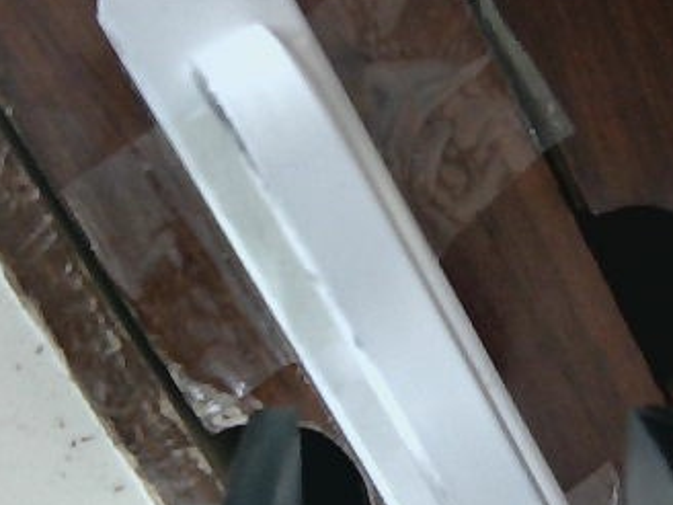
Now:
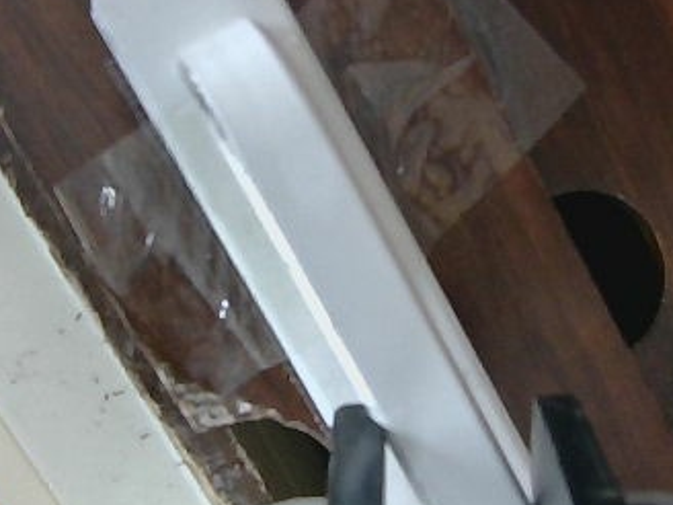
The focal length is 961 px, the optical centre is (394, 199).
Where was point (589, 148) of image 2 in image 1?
[650, 155]
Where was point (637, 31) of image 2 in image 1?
out of view
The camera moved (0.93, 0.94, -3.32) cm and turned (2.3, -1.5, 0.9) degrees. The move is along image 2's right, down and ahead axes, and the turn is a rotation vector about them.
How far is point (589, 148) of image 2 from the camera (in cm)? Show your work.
Match in image 1: (650, 155)
Lens distortion: small
Corrected for the turn = (650, 155) rotated by (-2.3, 1.5, -0.9) degrees = (676, 189)
Shift in x = 676 - 589 = 87 px
Pixels from centre = 676 - 394 = 282 px
Depth = (focal length × move right - pixels from centre × move ahead) / shift = (961 × 0.93 - 282 × (-3.32)) / 87 = (893.73 - (-936.24)) / 87 = 1829.97 / 87 = 21.0 cm
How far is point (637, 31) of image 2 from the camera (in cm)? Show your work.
Match in image 1: out of view, so can't triangulate
Estimated depth ≈ 20.8 cm
